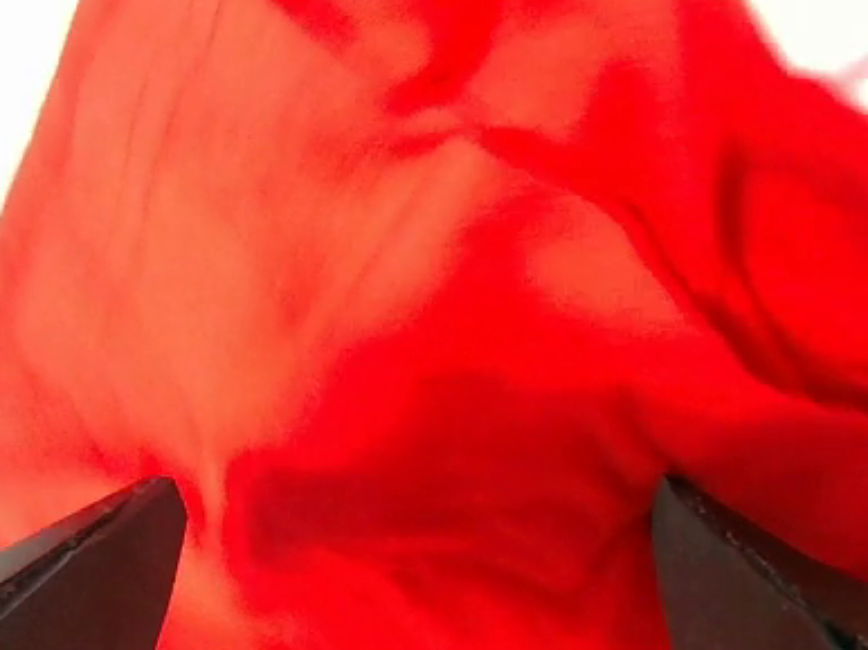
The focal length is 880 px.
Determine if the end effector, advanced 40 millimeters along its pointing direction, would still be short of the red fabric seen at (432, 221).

no

